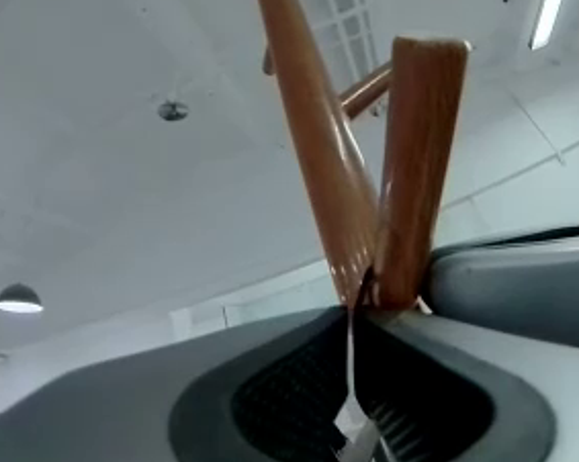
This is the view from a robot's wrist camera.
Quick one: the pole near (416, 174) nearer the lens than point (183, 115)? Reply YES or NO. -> YES
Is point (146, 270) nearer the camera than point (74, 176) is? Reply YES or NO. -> NO
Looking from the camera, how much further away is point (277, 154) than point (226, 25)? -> roughly 1.38 meters
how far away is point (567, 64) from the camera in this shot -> roughly 2.29 meters
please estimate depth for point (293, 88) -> roughly 0.15 meters
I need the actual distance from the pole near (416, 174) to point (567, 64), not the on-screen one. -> roughly 4.23 meters
